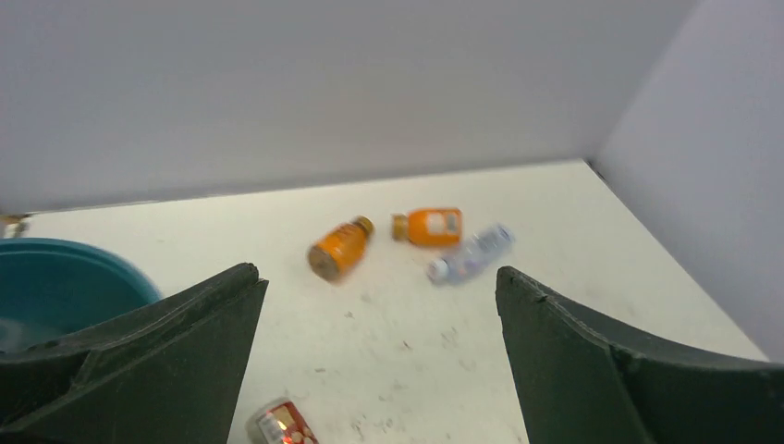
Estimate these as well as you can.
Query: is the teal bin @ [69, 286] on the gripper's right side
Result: no
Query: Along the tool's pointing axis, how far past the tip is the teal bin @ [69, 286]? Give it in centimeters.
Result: Still 7.5 cm.
